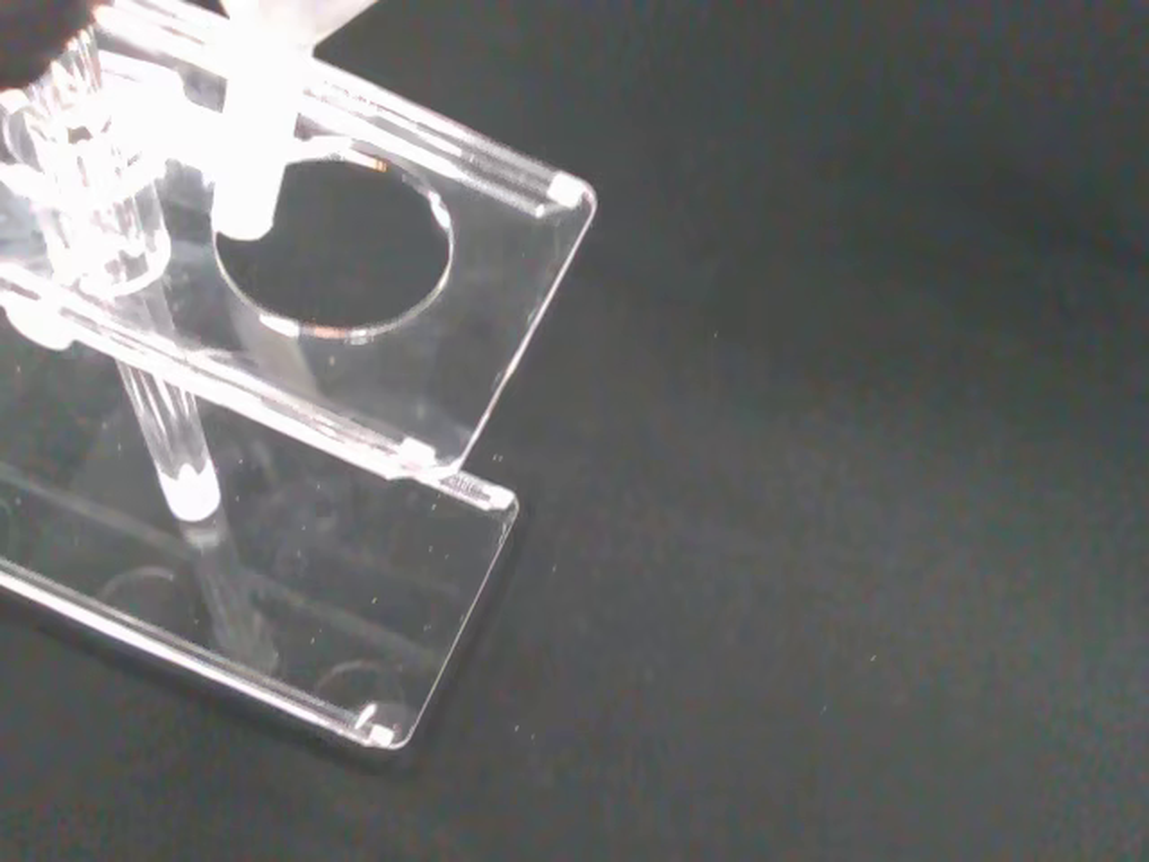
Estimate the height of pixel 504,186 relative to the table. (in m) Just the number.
0.183
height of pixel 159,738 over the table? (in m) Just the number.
0.000
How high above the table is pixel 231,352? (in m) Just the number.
0.176
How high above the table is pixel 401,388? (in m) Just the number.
0.178
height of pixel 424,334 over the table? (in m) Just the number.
0.179
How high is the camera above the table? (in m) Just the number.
0.358
